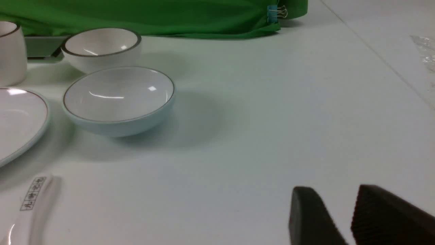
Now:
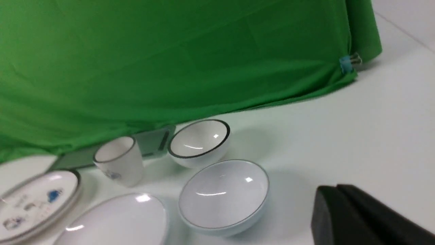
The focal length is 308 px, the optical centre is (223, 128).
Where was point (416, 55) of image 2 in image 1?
[333, 23]
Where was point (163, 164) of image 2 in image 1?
[54, 69]
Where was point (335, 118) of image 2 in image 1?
[252, 57]
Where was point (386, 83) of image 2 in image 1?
[303, 38]
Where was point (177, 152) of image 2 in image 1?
[72, 50]
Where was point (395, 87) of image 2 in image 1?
[310, 43]
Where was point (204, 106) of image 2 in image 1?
[117, 20]
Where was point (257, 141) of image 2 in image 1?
[169, 64]
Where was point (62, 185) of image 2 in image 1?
out of view
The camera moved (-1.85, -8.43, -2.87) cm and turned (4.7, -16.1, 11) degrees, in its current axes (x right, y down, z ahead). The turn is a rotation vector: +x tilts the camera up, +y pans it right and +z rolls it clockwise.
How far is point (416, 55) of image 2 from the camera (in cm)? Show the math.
Same point in image 1: (333, 23)
Lens distortion: small
Without the rotation = (333, 23) rotated by (-4.7, 16.1, -11) degrees = (415, 8)
Disparity in y = 8 − 55 = -47 px
Pixels from centre = 8 − 128 = -120 px
Depth = (focal length × move down − pixels from centre × move ahead) ÷ disparity = (308 × (-8.43) − (-120) × (-2.87)) ÷ (-47) = (-2596.44 − 344.4) ÷ (-47) = -2940.84 ÷ (-47) = 62.6 cm
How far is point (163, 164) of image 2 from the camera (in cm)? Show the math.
Same point in image 1: (54, 69)
Lens distortion: small
Without the rotation = (54, 69) rotated by (-4.7, 16.1, -11) degrees = (150, 121)
Disparity in y = 121 − 164 = -43 px
Pixels from centre = 121 − 128 = -7 px
Depth = (focal length × move down − pixels from centre × move ahead) ÷ disparity = (308 × (-8.43) − (-7) × (-2.87)) ÷ (-43) = (-2596.44 − 20.09) ÷ (-43) = -2616.53 ÷ (-43) = 60.8 cm
